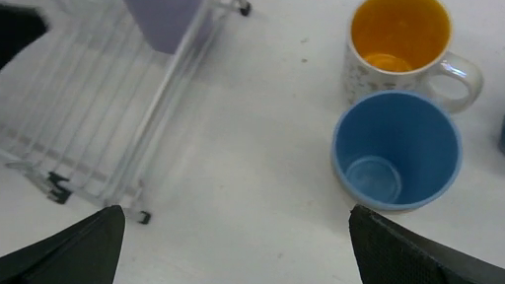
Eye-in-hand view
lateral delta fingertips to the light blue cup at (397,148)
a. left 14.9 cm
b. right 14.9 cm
b

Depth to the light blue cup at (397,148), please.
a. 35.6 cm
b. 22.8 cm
a

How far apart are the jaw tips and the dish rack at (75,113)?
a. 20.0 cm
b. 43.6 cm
b

